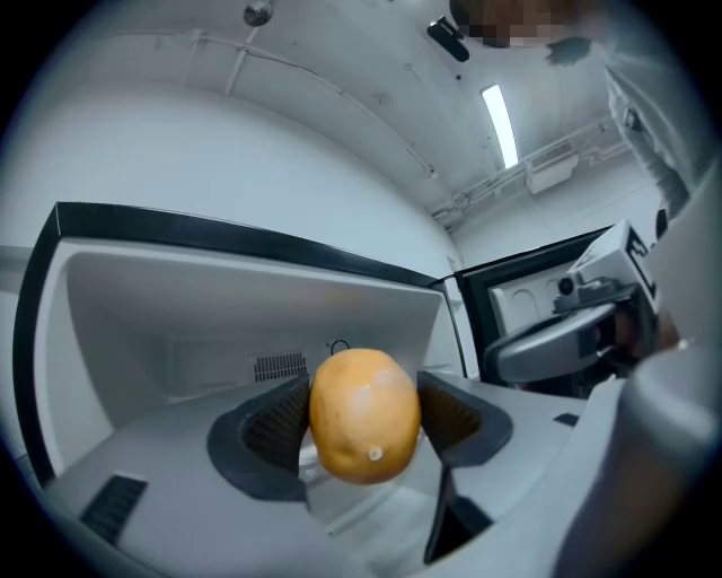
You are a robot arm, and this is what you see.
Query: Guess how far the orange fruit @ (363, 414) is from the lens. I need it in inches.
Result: The orange fruit @ (363, 414) sits about 2.3 inches away.
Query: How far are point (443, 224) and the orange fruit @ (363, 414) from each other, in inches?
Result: Around 140.6 inches, point to point.
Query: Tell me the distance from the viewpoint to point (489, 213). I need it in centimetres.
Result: I'd say 262.5 centimetres.
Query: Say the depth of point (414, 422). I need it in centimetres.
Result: Its depth is about 6.4 centimetres.
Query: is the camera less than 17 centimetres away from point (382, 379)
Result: Yes.
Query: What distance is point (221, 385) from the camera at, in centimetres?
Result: Close to 18.3 centimetres.
